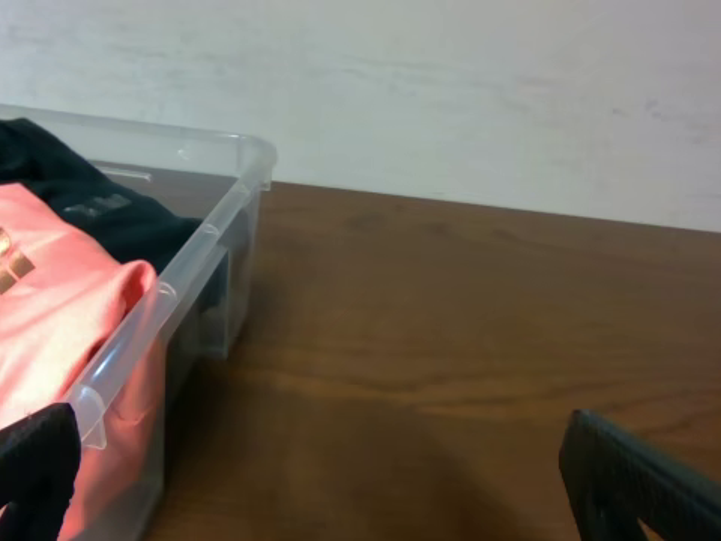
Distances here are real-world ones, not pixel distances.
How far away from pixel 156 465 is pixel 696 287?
1.741ft

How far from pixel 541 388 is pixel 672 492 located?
0.312 metres

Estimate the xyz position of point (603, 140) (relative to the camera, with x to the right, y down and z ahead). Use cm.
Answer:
(27.8, -15.0, 58.2)

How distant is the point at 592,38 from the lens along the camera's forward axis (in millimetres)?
525

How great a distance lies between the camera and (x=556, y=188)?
0.614 m

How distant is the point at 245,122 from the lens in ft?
1.889

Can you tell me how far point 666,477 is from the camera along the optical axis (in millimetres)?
72

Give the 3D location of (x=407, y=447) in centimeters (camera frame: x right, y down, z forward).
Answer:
(2.9, 10.9, 30.4)

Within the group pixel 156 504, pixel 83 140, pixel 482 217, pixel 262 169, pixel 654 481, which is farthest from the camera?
pixel 482 217

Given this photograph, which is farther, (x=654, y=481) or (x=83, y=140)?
(x=83, y=140)

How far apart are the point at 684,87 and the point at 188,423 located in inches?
23.54

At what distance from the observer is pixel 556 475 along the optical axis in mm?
303

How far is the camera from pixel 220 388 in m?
0.321

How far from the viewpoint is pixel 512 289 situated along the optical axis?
18.68 inches

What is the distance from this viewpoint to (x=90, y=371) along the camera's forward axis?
14.5 cm

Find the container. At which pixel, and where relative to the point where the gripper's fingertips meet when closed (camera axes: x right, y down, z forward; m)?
(190,286), offset (-0.065, -0.028, 0.110)

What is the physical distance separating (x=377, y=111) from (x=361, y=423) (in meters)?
0.379

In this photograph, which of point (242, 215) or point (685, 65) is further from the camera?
point (685, 65)
